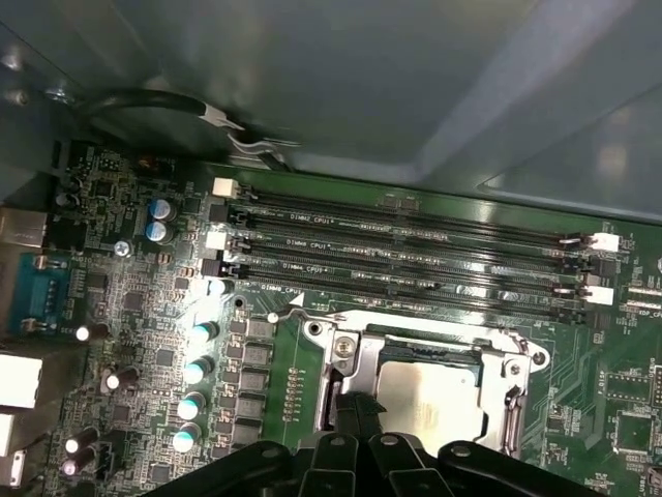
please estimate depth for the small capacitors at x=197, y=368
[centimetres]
approx. 15.8 centimetres
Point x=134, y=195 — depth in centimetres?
approx. 16.9 centimetres
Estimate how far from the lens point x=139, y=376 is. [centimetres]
approx. 16.5 centimetres
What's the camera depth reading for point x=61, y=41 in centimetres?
approx. 9.2 centimetres
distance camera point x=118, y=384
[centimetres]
approx. 15.3 centimetres
